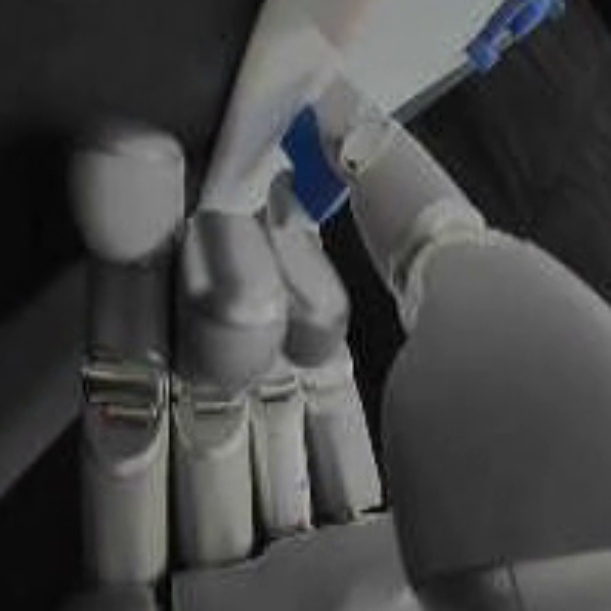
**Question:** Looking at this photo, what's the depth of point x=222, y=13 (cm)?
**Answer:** Approximately 8.0 centimeters.

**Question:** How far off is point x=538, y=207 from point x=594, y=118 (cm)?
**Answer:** Approximately 73.6 centimeters.

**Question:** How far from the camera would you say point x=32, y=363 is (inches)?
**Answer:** Approximately 5.4 inches.

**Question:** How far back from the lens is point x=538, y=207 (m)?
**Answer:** Approximately 0.991 meters.

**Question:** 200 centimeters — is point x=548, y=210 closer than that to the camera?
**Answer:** Yes.

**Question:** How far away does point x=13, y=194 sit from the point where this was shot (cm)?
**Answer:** Approximately 7.3 centimeters.

